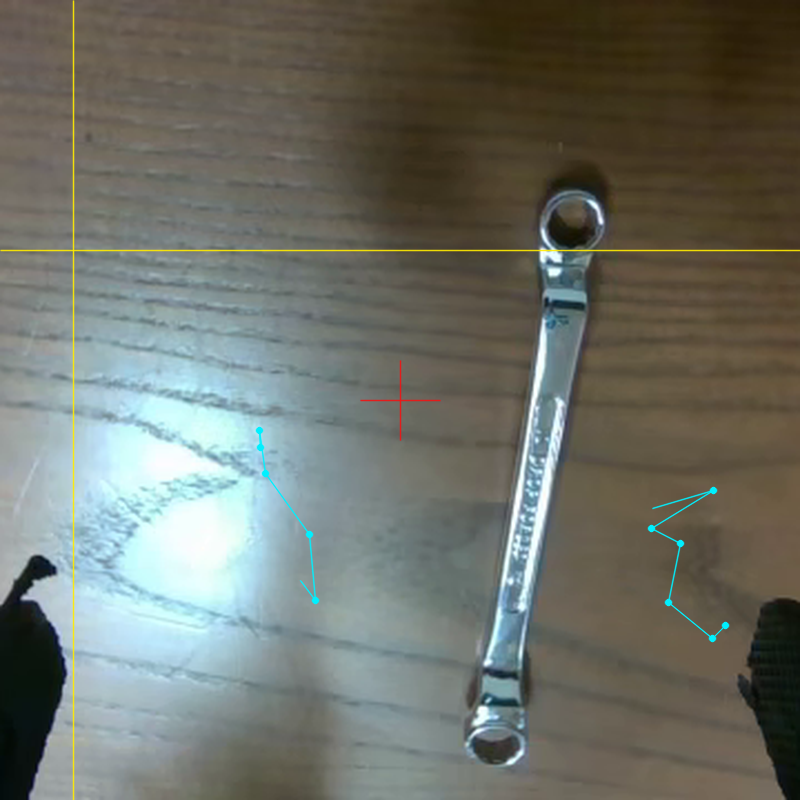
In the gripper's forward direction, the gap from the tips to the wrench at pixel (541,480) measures 9.0 centimetres.
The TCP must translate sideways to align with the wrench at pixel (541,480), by 3.7 centimetres to the right.
